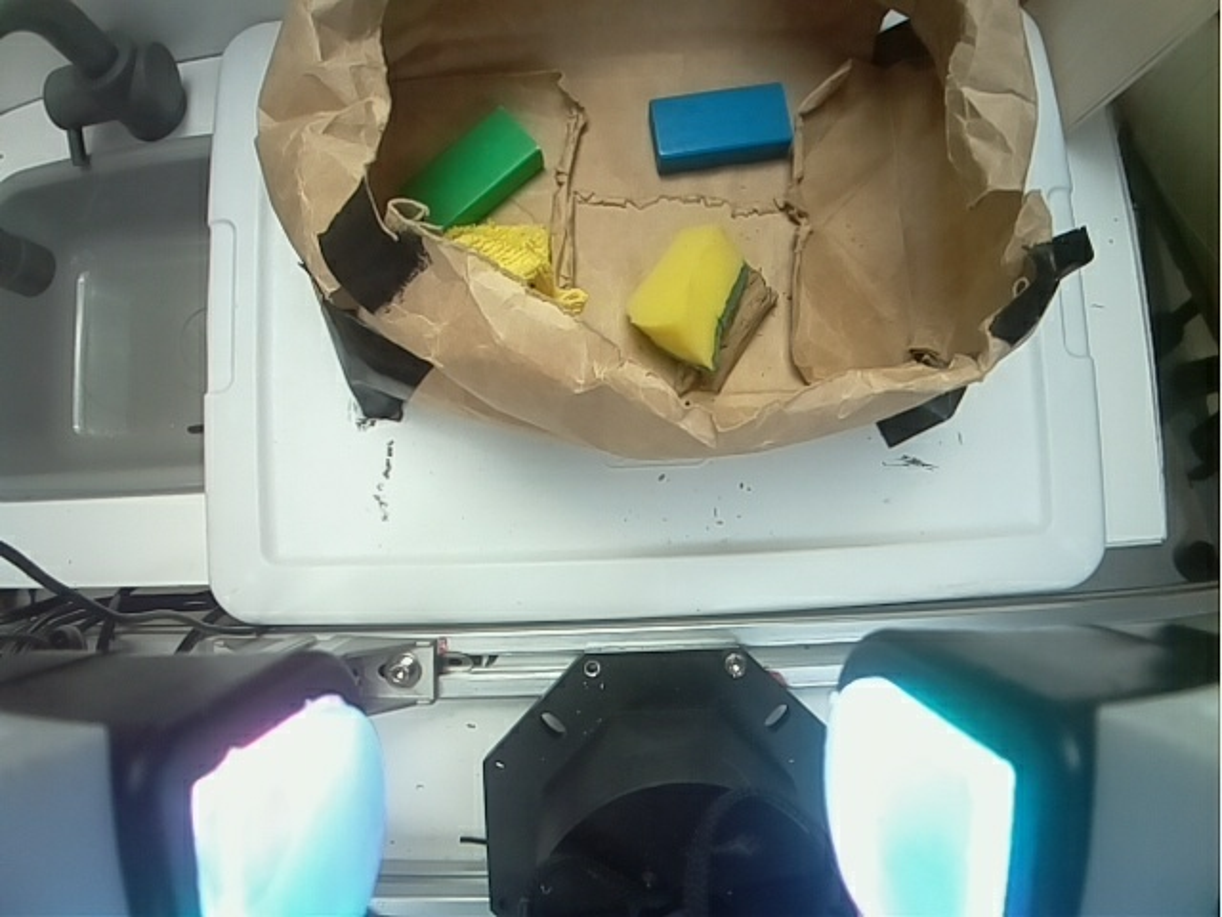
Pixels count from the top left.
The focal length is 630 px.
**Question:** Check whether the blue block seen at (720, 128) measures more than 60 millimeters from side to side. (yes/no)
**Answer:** no

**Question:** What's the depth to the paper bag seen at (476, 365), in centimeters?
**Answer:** 17.8 centimeters

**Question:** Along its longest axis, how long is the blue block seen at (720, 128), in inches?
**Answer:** 2.5 inches

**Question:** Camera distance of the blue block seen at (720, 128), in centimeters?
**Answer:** 27.6 centimeters

